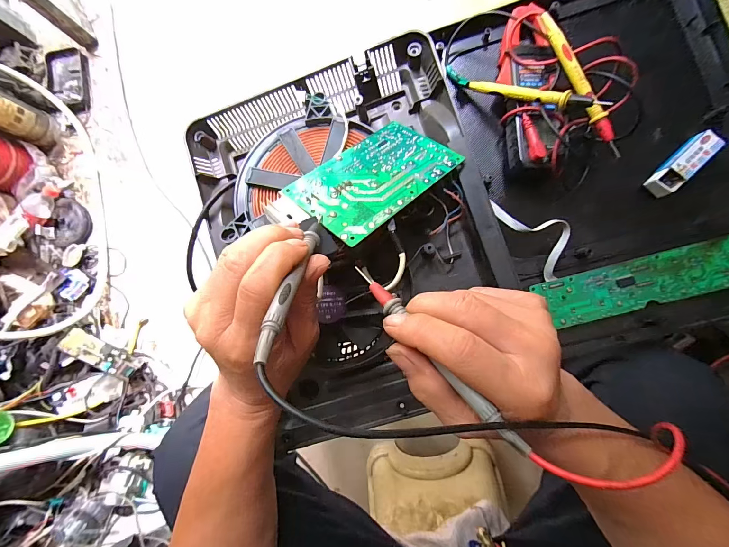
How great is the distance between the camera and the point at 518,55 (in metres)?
0.322

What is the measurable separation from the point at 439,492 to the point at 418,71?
0.683 metres

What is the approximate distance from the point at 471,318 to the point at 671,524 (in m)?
0.206

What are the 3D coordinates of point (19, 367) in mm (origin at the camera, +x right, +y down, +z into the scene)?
(-813, 222, 778)

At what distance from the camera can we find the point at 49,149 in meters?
0.913

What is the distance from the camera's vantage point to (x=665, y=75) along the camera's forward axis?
33.1cm

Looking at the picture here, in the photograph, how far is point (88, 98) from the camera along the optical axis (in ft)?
3.052

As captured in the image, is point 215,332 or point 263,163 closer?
point 215,332

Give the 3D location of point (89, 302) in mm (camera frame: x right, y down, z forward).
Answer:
(-727, 76, 873)

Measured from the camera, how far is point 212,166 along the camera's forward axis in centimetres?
37.4

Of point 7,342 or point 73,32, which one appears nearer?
point 7,342

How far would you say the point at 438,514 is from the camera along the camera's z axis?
0.565 meters

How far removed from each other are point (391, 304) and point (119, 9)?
130.2 cm

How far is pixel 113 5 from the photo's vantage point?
95.2 cm

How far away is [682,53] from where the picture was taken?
0.329 meters

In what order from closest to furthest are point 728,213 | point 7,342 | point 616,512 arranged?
point 616,512 → point 728,213 → point 7,342

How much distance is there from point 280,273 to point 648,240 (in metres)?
0.357

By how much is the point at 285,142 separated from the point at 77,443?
894 mm

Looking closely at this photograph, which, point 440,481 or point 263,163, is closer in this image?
point 263,163

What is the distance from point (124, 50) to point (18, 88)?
0.922 feet

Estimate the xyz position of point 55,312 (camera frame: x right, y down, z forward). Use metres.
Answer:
(-0.794, 0.100, 0.846)

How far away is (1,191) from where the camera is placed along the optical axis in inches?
33.43

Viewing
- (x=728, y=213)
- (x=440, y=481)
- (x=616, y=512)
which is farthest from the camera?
(x=440, y=481)
